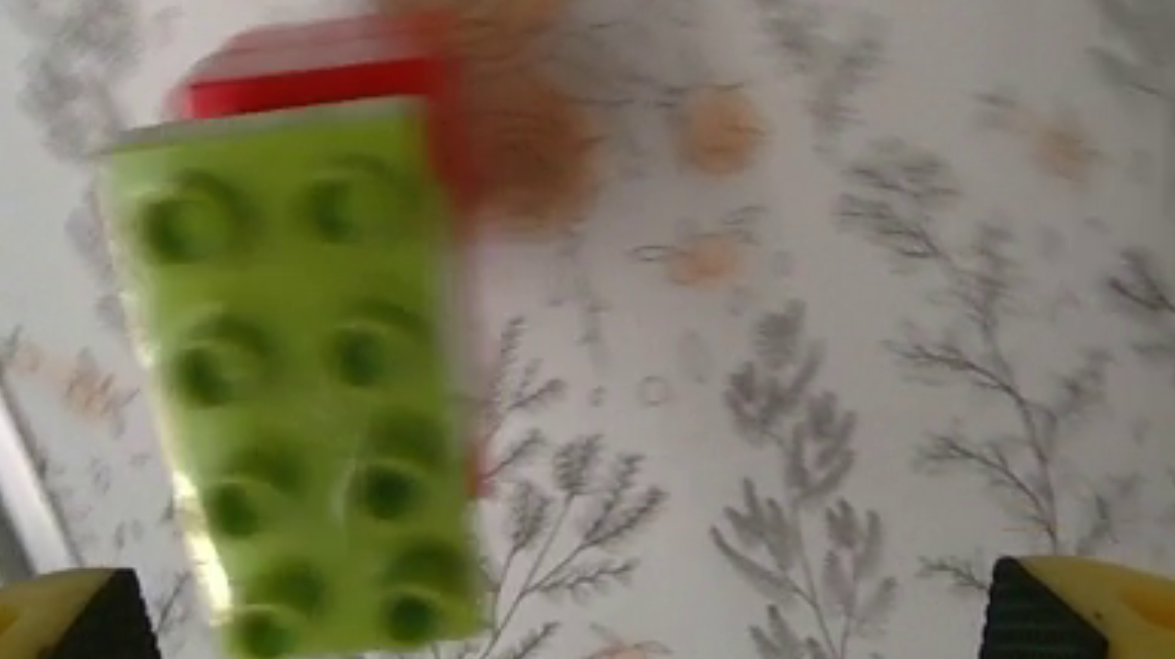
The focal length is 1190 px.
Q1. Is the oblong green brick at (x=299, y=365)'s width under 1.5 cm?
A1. No.

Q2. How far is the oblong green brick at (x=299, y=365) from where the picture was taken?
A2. In this image, the depth of the oblong green brick at (x=299, y=365) is roughly 12.7 cm.

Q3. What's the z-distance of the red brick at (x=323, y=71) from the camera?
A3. Measured from the camera, the red brick at (x=323, y=71) is 14.8 cm away.

